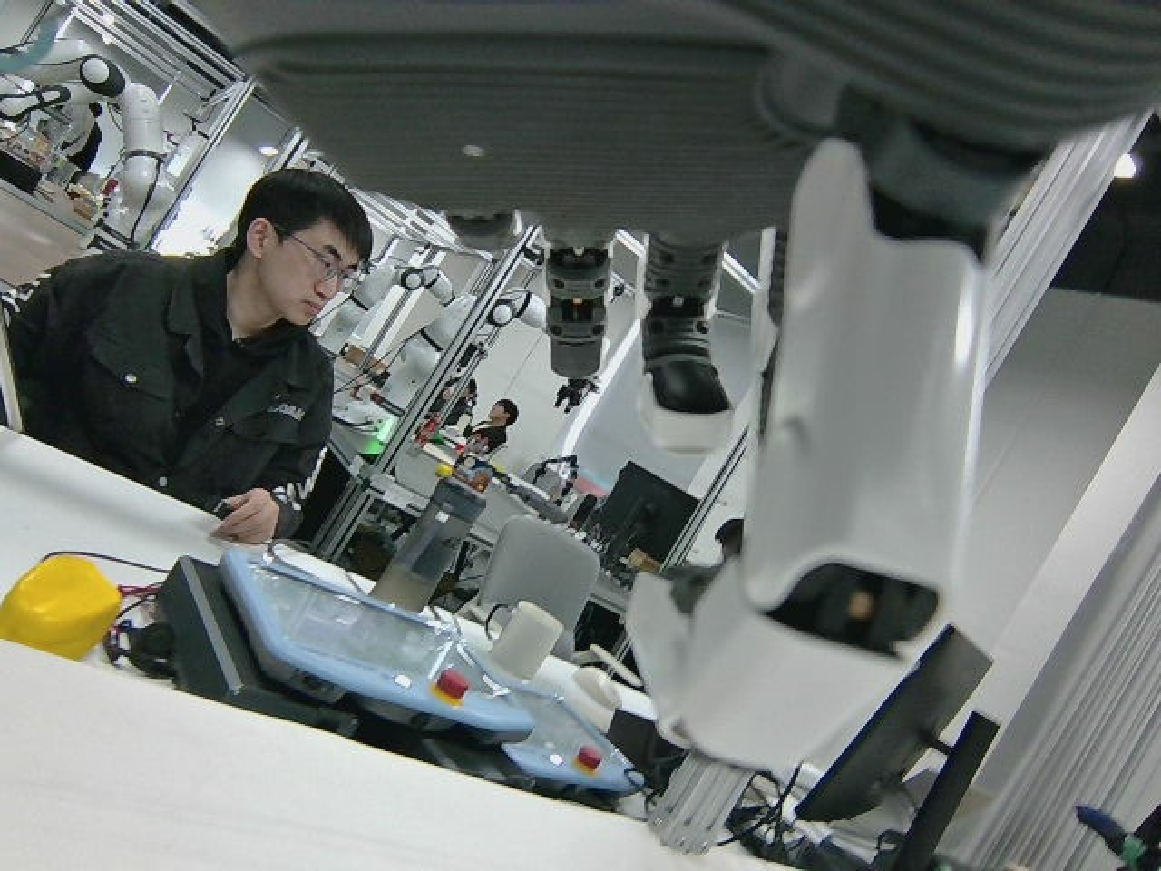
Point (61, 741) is 0 millimeters above the table.
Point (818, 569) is 292 millimeters above the table.
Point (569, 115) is 318 millimeters above the table.
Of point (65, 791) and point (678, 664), point (65, 791) is lower.
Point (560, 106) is 318 millimeters above the table.
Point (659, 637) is 273 millimeters above the table.
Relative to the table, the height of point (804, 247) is 319 millimeters.
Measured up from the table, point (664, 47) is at 325 millimeters.
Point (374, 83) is 309 millimeters above the table.
